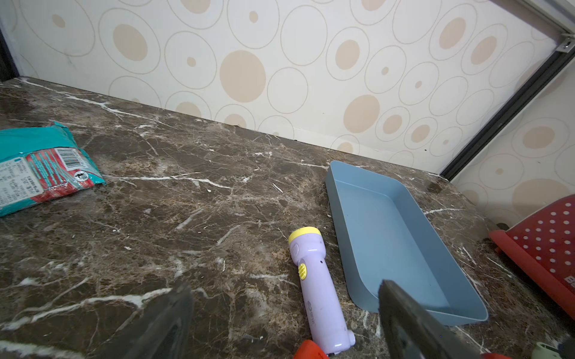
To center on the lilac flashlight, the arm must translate right.
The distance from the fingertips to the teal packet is 29.7 cm.
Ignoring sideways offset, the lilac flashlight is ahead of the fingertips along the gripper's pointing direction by 4.4 cm.
